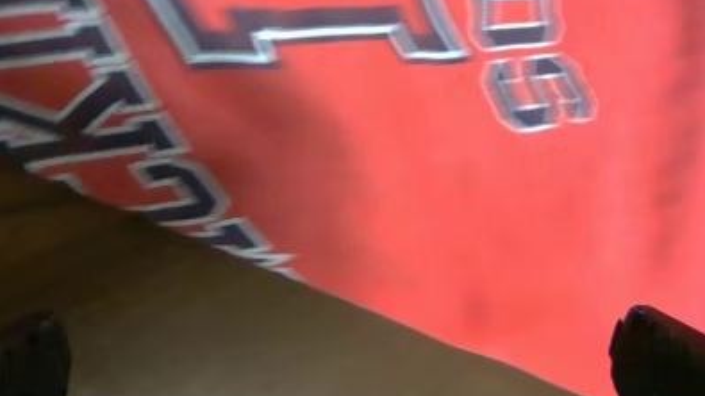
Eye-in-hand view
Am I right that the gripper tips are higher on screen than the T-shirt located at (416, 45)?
no
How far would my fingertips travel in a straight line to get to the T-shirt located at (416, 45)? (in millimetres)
136 mm
